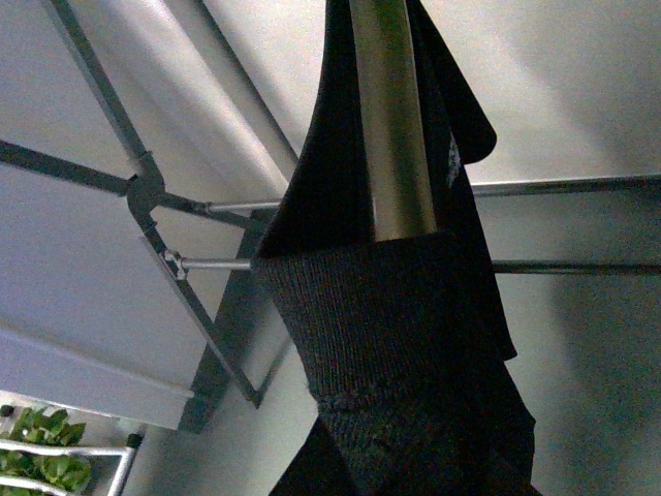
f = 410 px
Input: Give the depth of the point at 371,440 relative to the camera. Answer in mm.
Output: ~65 millimetres
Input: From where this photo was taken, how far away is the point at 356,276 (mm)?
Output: ~69 millimetres
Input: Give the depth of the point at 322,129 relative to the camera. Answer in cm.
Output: ~9.8 centimetres
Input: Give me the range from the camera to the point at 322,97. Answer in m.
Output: ~0.101 metres
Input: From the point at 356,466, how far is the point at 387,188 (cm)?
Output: ~5.7 centimetres
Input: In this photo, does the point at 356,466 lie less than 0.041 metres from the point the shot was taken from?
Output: No
